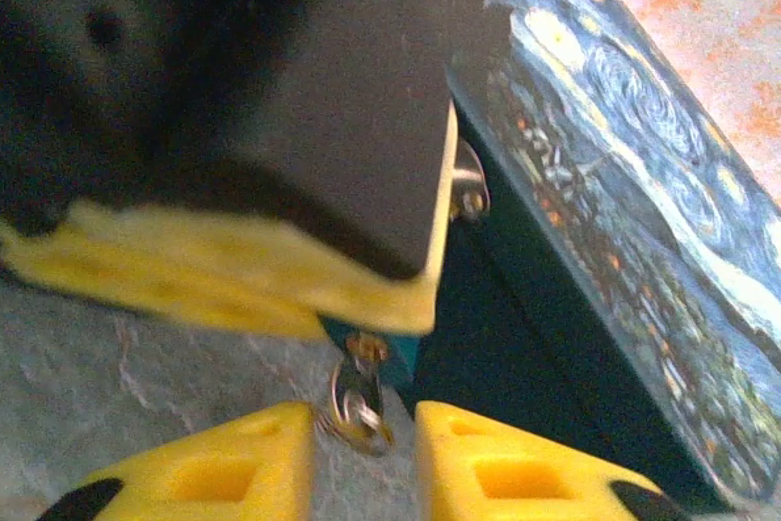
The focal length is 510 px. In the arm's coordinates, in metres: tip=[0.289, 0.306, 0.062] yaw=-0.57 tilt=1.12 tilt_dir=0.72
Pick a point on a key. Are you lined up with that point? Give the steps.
Key: at (361, 393)
Spot straight below the gripper: (368, 426)
Offset right in the image ≈ -0.004 m
Offset up in the image ≈ 0.005 m
Image right, in the arm's axes = (cos(yaw), sin(yaw)) = (cos(-0.57), sin(-0.57)) = (0.842, -0.540)
Image up, in the arm's axes = (-sin(yaw), cos(yaw)) = (0.540, 0.842)
Move = offset right * image right + offset up * image up = -0.004 * (0.842, -0.540) + 0.005 * (0.540, 0.842) = (-0.001, 0.006) m
Goal = tip + move = (0.289, 0.306) + (-0.001, 0.006) = (0.288, 0.312) m
Length of the move = sqrt((-0.001)^2 + 0.006^2) = 0.006 m
Lined up (within 0.02 m)? 0.006 < 0.02, so yes
